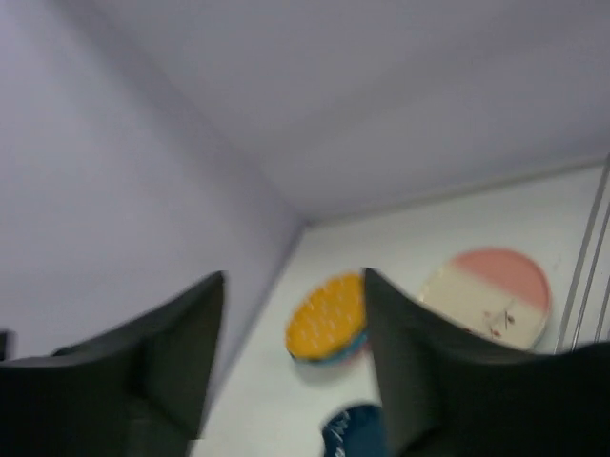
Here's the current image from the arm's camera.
Moving straight along its axis, the tool tip reaches the level of the dark blue leaf-shaped plate at (355,433) after 34 mm.
The lateral move that lines the hand up with the dark blue leaf-shaped plate at (355,433) is 71 mm to the right.
